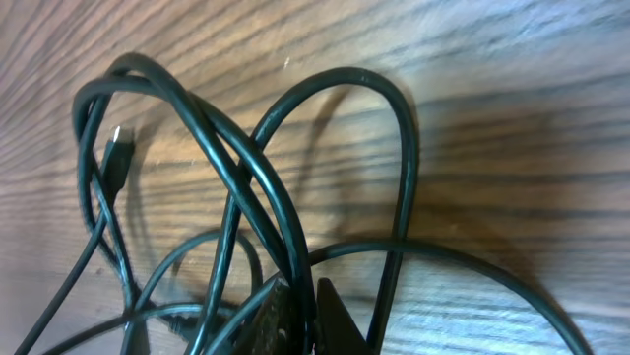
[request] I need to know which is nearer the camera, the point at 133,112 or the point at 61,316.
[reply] The point at 133,112
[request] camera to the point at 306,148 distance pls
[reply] Roughly 0.11 meters
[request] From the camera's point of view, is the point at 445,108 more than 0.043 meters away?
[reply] Yes
